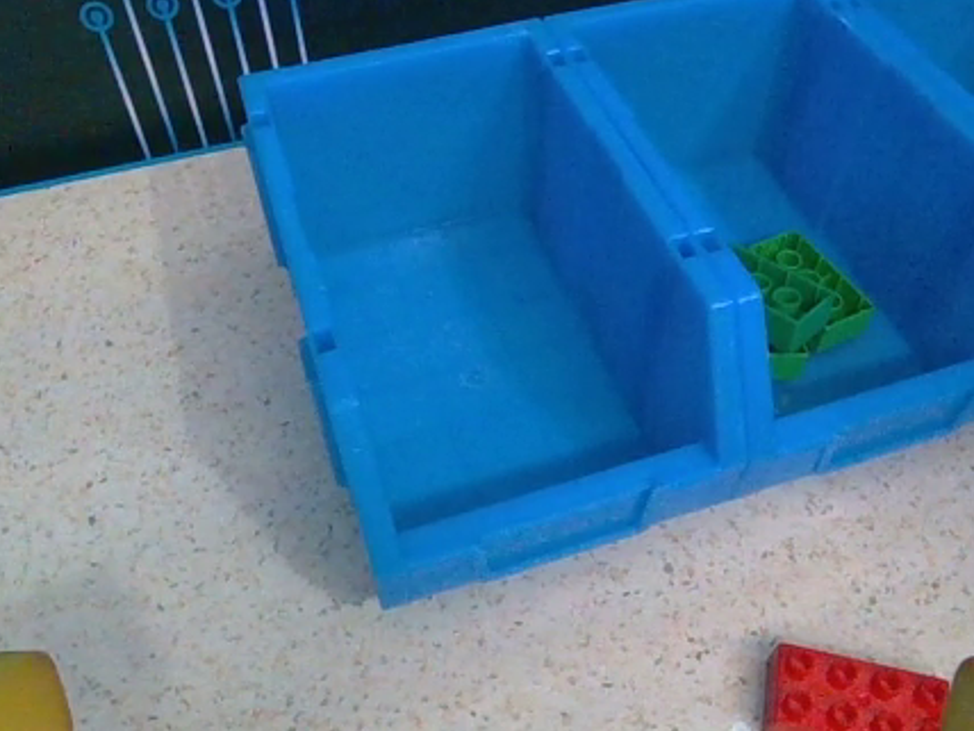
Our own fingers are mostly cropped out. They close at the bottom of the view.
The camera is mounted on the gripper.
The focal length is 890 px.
- What distance is the red lego at pixel (838, 704) from the robot's fingertips?
- Close to 27.8 centimetres.
- I want to know the distance between the gripper fingertips and the blue tray at pixel (510, 210).
- It's 43.3 centimetres.
